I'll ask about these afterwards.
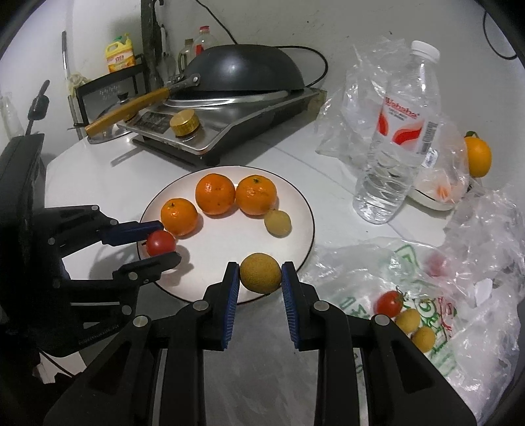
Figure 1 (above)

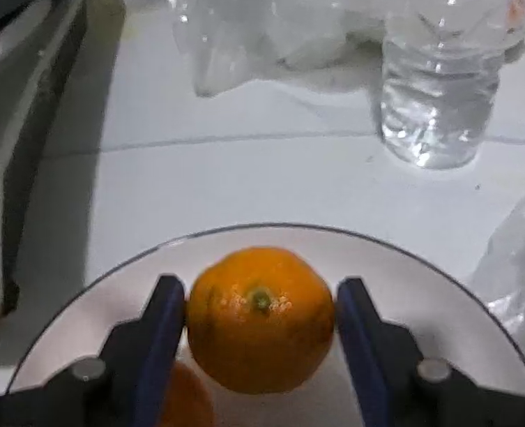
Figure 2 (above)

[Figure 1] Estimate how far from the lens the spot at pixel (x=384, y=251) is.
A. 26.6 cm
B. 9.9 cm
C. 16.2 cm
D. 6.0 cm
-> C
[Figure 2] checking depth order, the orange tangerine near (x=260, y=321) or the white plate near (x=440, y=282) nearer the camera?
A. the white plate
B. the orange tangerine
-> B
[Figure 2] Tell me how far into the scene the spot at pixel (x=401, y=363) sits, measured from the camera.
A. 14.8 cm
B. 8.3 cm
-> B
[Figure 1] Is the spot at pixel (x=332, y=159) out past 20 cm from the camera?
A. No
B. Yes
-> B
